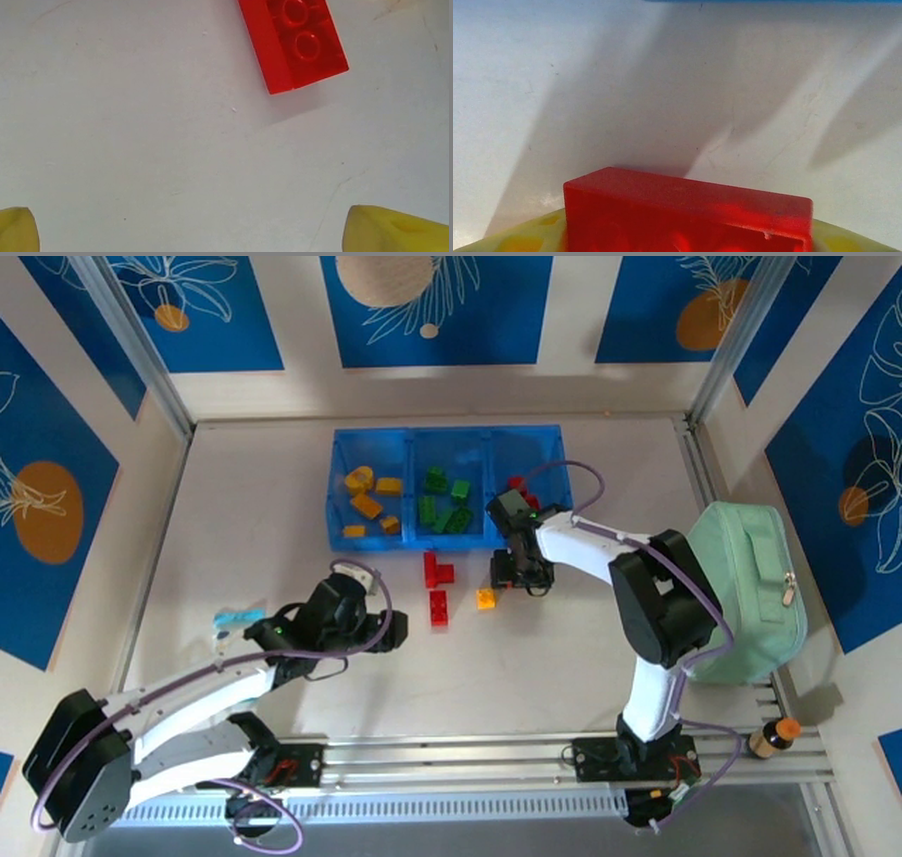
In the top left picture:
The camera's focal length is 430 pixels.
In the direction the gripper is pointing, how far off is the loose red brick at (287,13)? (Unit: inches)
4.2 in
For the next grasp on the loose red brick at (287,13), shift left or shift right?
right
vertical gripper-frame offset to the loose red brick at (287,13)? (Unit: inches)
up by 0.6 in
